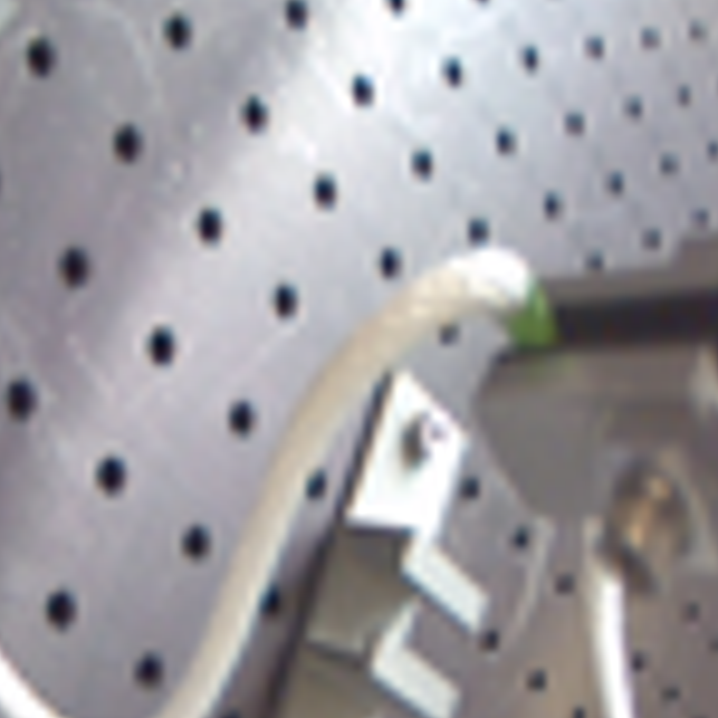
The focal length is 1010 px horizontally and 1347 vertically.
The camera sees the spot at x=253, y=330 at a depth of 233 mm.
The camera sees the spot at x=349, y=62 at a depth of 252 mm.
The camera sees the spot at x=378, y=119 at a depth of 258 mm.
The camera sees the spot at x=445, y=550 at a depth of 271 mm.
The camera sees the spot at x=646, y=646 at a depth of 334 mm.
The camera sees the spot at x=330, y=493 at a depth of 246 mm.
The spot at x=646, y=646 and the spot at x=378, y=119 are 171 mm apart.
